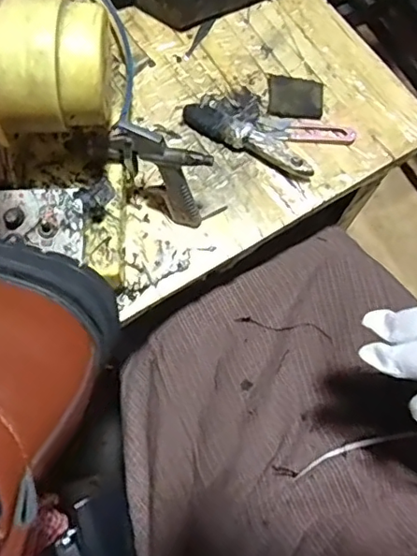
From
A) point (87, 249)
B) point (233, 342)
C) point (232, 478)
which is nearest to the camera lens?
point (87, 249)

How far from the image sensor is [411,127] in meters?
0.567

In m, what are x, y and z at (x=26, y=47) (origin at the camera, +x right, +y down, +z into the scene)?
(-0.121, -0.152, 0.334)

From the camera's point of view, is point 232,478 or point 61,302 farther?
point 232,478

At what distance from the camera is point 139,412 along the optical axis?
2.002 ft

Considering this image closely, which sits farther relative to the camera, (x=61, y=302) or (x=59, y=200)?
(x=59, y=200)

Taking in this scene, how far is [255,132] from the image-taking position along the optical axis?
0.530 metres

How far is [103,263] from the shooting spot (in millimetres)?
451

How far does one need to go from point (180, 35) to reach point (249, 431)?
16.61 inches

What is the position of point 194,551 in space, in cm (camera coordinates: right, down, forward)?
(-1.2, 21.0, 48.3)

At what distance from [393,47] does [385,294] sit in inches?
33.43

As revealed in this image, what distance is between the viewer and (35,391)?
0.242 metres

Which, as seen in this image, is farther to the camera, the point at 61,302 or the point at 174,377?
the point at 174,377

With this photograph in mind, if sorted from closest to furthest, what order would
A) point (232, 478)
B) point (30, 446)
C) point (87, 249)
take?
point (30, 446) < point (87, 249) < point (232, 478)

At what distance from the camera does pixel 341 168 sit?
0.548 metres

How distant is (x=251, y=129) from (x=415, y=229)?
67.9cm

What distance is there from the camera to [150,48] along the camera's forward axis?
57.4 cm

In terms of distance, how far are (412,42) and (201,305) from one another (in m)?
0.907

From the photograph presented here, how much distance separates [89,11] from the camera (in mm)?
346

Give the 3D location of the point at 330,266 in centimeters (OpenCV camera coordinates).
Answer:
(12.3, -1.5, 55.7)

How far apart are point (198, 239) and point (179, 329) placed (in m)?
0.102

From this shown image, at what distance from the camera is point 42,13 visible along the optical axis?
1.121ft

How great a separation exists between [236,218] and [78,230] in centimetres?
16.0
